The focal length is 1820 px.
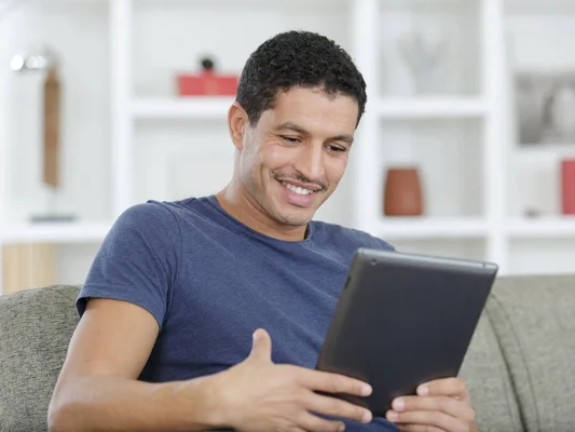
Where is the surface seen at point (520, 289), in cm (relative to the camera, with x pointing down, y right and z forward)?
(16, 51, 396)

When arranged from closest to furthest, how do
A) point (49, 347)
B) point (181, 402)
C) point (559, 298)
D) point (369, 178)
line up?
1. point (181, 402)
2. point (49, 347)
3. point (559, 298)
4. point (369, 178)

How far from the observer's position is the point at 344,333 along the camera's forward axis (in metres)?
2.45

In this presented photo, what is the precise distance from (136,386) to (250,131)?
883 millimetres

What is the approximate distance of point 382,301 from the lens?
2.45 metres

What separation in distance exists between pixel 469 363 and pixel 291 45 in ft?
2.96

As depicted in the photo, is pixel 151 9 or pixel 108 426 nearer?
pixel 108 426

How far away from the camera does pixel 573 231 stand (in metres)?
6.70

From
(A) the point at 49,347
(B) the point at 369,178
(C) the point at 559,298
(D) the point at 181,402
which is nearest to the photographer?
(D) the point at 181,402

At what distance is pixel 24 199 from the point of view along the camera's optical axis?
678 cm

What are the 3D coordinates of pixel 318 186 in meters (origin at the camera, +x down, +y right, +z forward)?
(-0.05, 0.05, 3.15)

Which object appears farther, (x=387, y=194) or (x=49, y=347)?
(x=387, y=194)

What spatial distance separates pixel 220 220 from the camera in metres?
3.18

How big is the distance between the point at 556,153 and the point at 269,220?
4.01 meters

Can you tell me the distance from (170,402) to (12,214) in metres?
4.51

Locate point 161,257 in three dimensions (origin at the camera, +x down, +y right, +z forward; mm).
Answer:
(65, -198, 2850)

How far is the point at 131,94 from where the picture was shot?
21.1ft

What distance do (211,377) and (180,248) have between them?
0.64m

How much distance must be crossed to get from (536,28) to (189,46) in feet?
4.55

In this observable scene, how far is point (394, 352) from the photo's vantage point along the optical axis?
2.56m

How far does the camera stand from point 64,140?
680 centimetres

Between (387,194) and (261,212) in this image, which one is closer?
(261,212)

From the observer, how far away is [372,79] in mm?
6584
